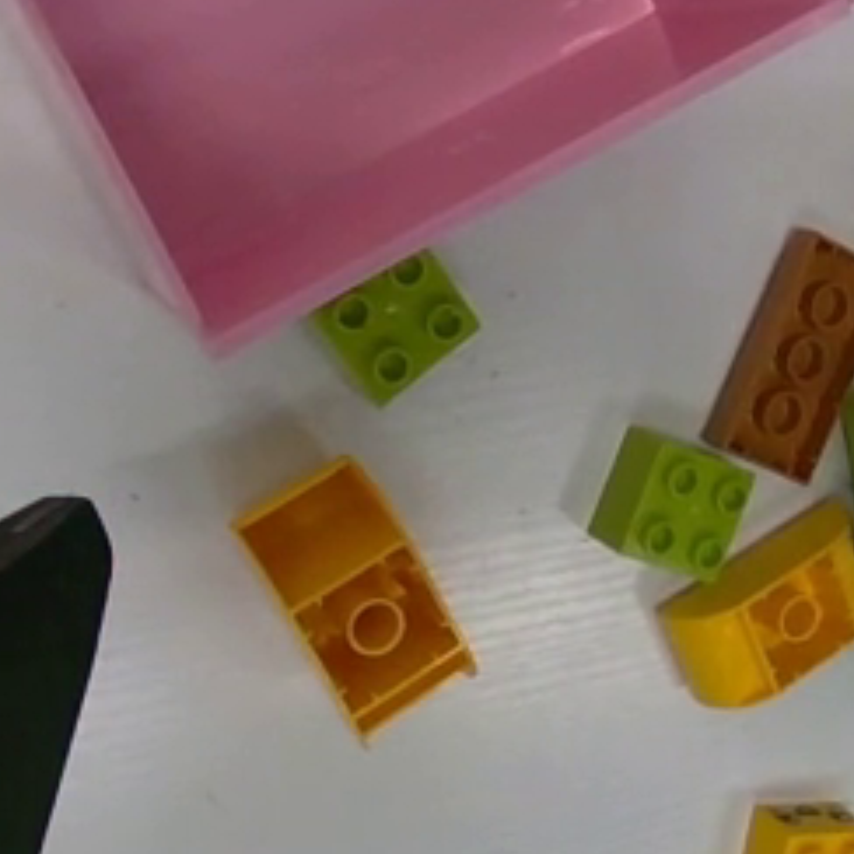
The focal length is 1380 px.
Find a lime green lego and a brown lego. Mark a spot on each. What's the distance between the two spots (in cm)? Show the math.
Lime green lego: pixel (670, 502), depth ≈ 35.4 cm
Brown lego: pixel (827, 299), depth ≈ 37.9 cm
Difference in the image plane ≈ 7.1 cm
Depth difference = 37.9 - 35.4 = 2.5 cm
Straight-line distance = √(difference in the image plane² + depth difference²) = √(7.1² + 2.5²) = 7.5 cm
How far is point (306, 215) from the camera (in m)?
0.303
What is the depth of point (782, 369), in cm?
37.4
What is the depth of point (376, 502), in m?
0.308
